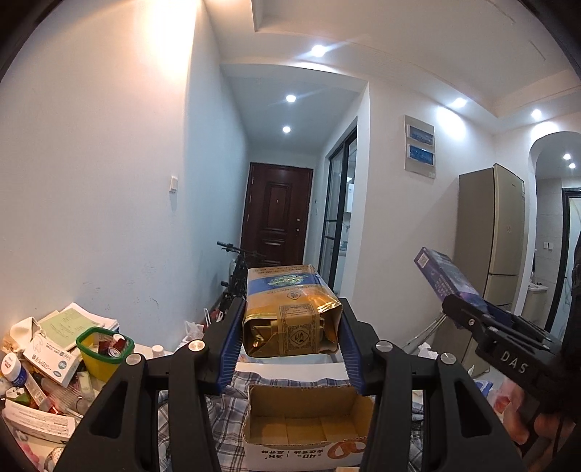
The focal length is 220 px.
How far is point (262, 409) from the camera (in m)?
0.326
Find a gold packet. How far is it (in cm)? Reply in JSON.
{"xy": [293, 313], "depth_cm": 9.7}
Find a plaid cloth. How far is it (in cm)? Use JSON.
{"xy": [227, 410], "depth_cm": 32.9}
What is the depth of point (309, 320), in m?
0.095
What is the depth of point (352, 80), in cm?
144.8
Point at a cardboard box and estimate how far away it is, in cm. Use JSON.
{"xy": [293, 428], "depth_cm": 30.9}
